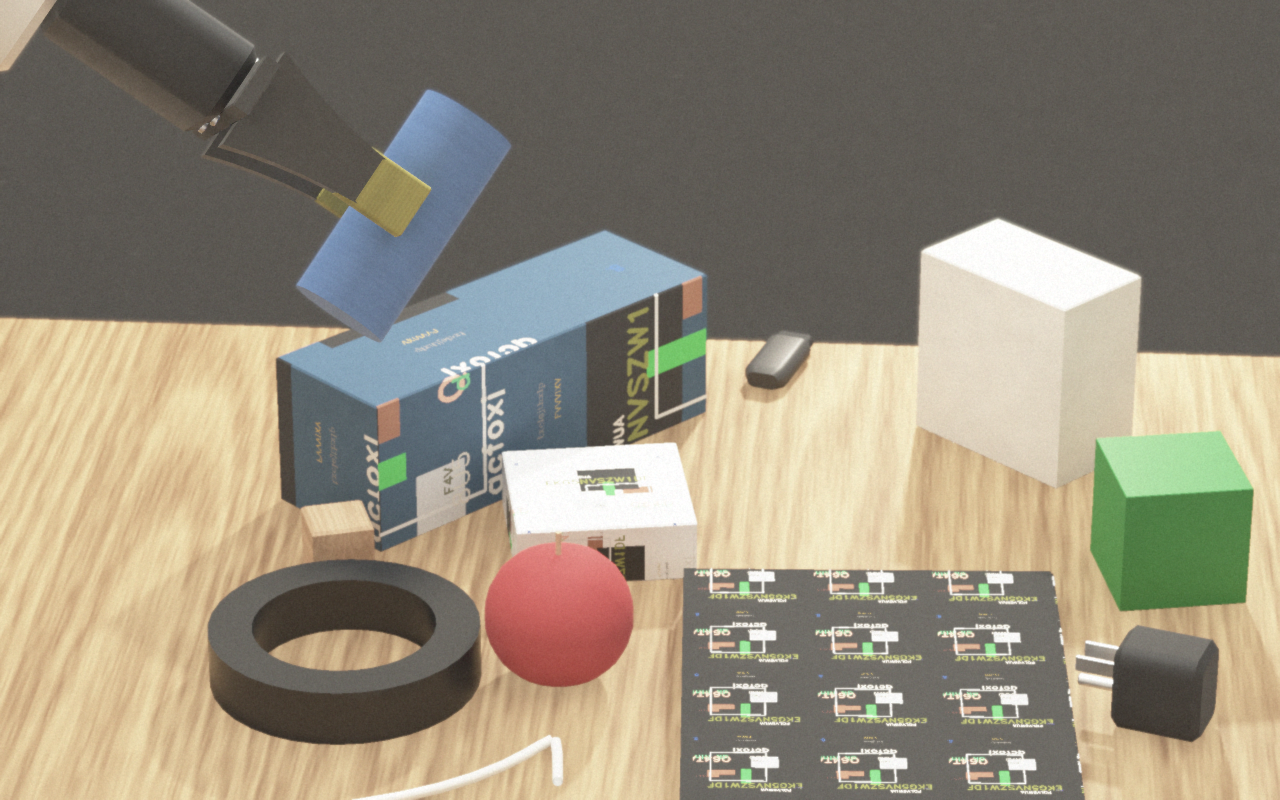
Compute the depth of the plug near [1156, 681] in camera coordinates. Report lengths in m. approximately 1.75 m
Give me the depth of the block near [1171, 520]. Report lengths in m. approximately 1.84 m
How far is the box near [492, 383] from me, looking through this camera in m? approximately 1.91 m
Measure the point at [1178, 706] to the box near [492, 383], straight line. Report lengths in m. approximately 0.35 m
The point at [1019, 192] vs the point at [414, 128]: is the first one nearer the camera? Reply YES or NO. NO
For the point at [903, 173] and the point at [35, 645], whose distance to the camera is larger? the point at [903, 173]
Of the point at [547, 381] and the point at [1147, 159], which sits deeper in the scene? the point at [1147, 159]
